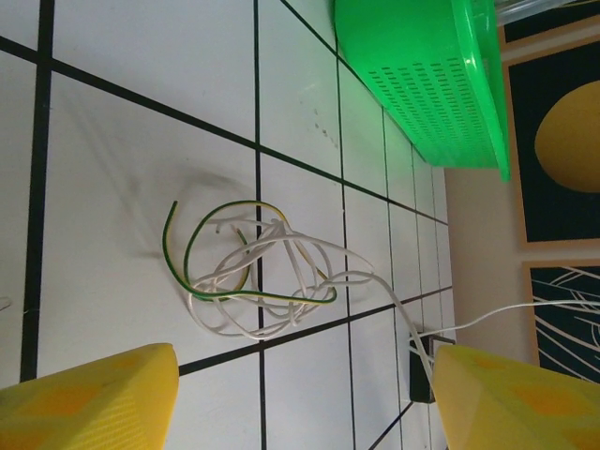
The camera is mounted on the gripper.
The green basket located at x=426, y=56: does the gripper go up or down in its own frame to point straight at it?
Up.

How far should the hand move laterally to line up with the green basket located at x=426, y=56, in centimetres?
8.7 centimetres right.

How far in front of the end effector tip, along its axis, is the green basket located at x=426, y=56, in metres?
About 0.216 metres.

